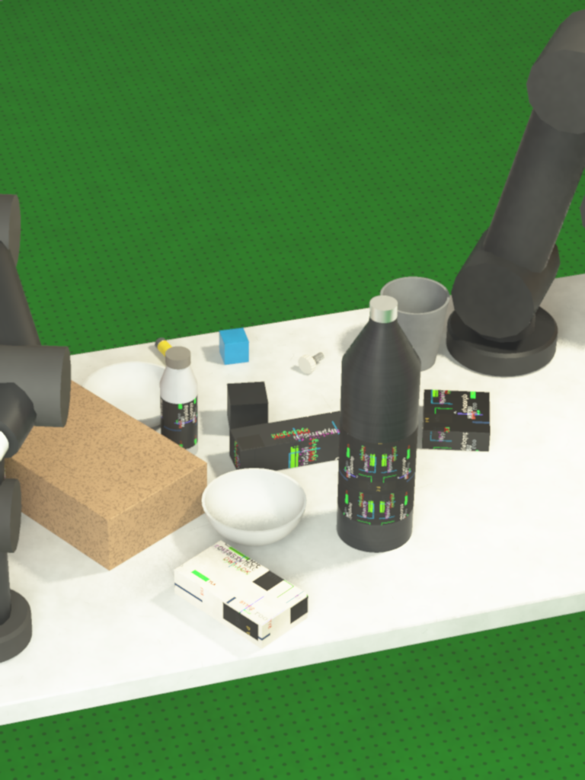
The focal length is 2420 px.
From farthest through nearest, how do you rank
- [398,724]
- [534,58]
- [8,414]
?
[534,58] → [398,724] → [8,414]

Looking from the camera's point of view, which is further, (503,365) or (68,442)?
(503,365)

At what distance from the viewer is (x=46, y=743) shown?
134.47 inches

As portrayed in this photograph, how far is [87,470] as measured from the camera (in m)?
2.76

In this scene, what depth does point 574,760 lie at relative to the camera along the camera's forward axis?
3.40 metres

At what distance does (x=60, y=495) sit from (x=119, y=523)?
0.08 m

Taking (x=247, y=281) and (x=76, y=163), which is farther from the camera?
(x=76, y=163)

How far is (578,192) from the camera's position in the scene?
184.50 inches

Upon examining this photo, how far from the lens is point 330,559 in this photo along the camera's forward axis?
2747 millimetres

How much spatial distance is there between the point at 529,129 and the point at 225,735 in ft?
3.41

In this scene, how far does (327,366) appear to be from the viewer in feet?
10.05

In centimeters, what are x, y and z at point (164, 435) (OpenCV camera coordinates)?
(-15.2, 5.4, 288.4)

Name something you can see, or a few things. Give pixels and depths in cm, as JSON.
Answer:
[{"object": "bolt", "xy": [309, 362], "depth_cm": 303.3}, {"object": "bowl", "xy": [254, 506], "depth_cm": 281.3}]

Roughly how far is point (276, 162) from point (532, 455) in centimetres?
195.2

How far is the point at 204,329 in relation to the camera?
14.038ft

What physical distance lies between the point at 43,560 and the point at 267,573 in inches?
10.37

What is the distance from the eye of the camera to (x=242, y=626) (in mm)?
2627

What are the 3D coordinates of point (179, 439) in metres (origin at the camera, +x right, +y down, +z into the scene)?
(-0.135, 0.059, 2.879)
